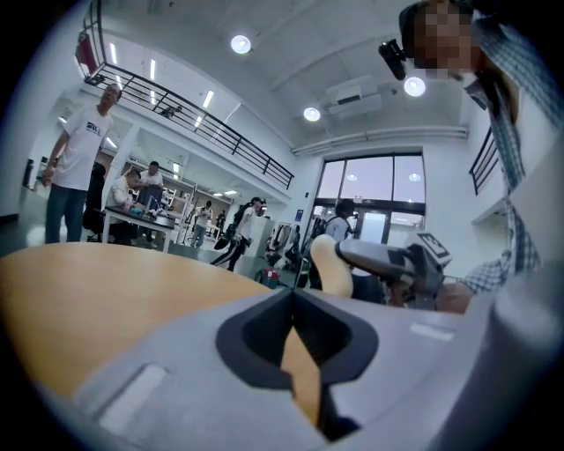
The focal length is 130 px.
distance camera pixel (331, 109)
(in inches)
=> roughly 107.5 inches
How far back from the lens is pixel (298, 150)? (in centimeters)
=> roughly 424.5 centimeters
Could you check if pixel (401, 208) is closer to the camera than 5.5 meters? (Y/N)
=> Y
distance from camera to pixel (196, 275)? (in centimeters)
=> roughly 43.1 centimeters
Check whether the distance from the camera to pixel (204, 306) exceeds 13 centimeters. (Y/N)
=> Y
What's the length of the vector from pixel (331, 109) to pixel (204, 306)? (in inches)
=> roughly 168.4 inches
